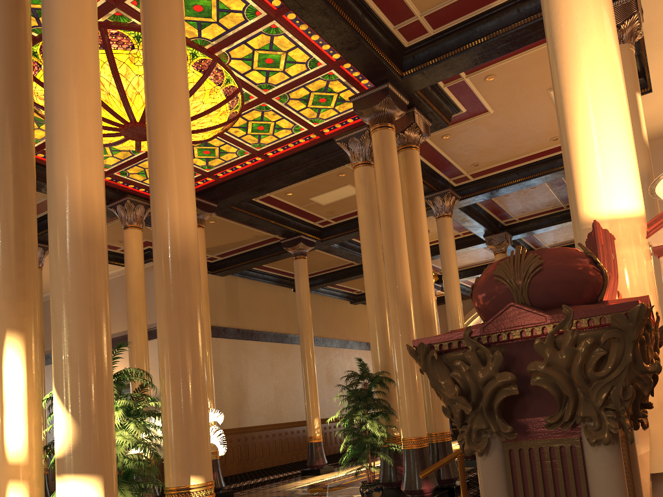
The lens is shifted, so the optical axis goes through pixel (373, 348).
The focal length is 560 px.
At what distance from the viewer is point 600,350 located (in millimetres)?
1024

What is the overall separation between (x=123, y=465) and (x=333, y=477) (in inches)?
330

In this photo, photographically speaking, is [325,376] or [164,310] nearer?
[164,310]

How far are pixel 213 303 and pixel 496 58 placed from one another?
1097 cm

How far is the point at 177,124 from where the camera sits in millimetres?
4510

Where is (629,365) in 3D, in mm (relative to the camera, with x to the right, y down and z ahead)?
(452, 30, 1004)

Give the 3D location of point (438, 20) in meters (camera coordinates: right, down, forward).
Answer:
(0.74, -4.22, 7.23)

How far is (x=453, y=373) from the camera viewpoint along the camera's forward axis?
1164 mm

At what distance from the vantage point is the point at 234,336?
17.1 metres

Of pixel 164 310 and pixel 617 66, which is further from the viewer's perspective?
pixel 164 310

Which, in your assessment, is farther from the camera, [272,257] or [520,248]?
[272,257]

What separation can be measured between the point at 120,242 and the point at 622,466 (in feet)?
48.9

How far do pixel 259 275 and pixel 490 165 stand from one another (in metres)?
8.76

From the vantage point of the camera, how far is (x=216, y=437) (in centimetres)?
1077

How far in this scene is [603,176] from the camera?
9.10 feet

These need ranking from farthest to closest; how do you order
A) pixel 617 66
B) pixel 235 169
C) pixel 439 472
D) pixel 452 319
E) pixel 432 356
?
1. pixel 452 319
2. pixel 235 169
3. pixel 439 472
4. pixel 617 66
5. pixel 432 356

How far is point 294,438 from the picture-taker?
61.9 feet

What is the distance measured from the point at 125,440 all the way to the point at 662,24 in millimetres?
8762

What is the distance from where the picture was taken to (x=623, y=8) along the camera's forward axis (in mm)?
6709

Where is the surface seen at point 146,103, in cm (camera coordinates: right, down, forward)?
(-189, -199, 457)

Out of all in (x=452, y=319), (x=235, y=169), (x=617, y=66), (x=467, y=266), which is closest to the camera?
(x=617, y=66)

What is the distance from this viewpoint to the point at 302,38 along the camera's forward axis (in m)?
7.21

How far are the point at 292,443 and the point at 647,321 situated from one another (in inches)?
721
